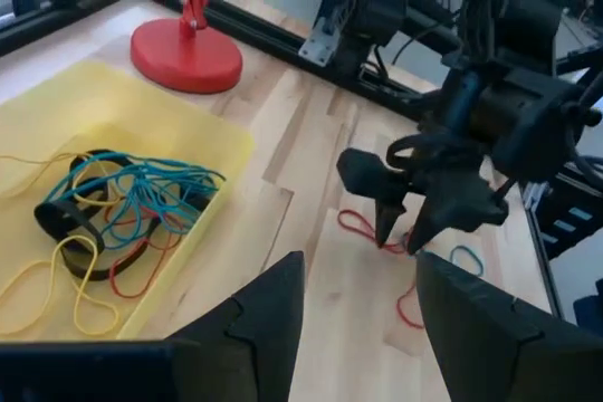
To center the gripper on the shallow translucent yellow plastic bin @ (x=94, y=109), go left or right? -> left
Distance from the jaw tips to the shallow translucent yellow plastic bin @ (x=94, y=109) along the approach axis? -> 11.8 in
